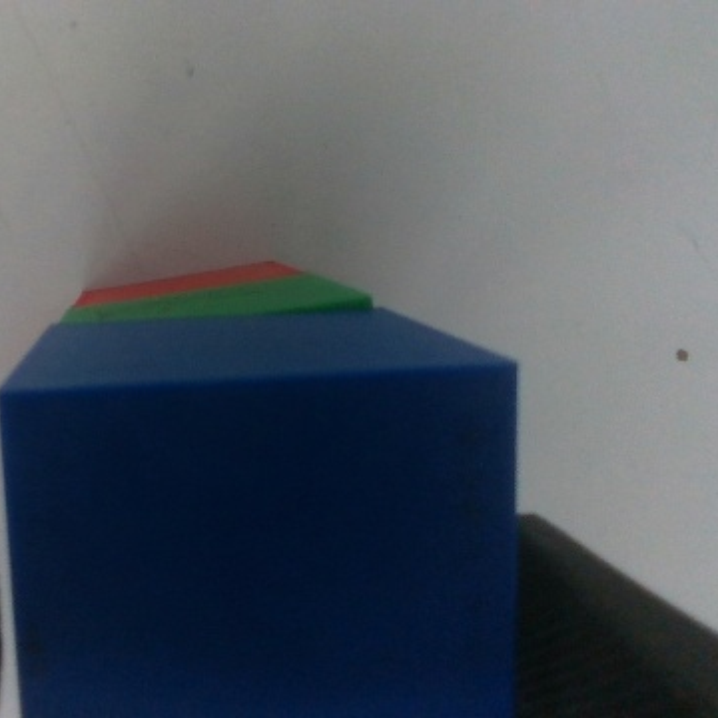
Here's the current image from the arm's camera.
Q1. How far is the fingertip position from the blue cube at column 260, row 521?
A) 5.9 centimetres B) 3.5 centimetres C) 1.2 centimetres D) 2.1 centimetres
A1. B) 3.5 centimetres

